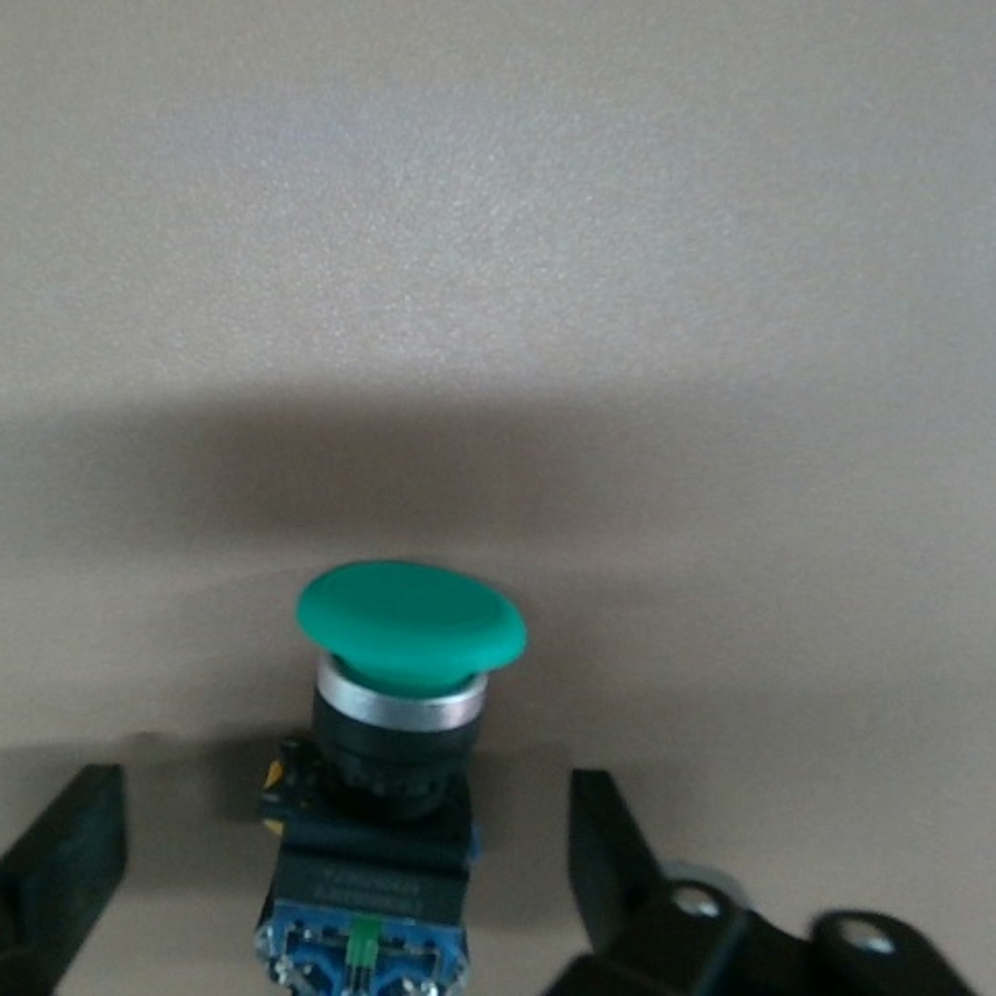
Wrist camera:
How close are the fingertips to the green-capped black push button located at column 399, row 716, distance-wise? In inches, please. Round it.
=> 2 in
